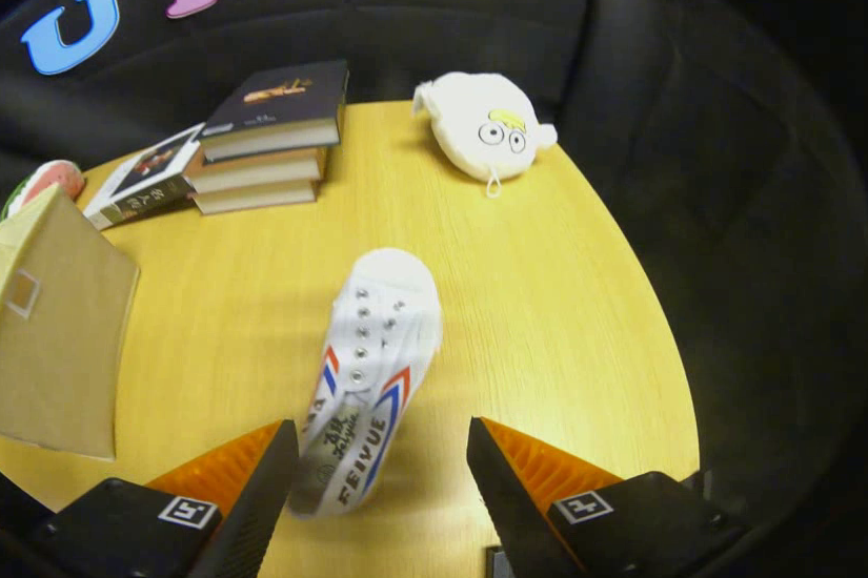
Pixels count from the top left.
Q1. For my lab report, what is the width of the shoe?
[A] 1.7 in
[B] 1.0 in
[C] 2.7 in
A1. [C] 2.7 in

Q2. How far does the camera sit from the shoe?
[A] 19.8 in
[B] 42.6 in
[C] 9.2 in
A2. [C] 9.2 in

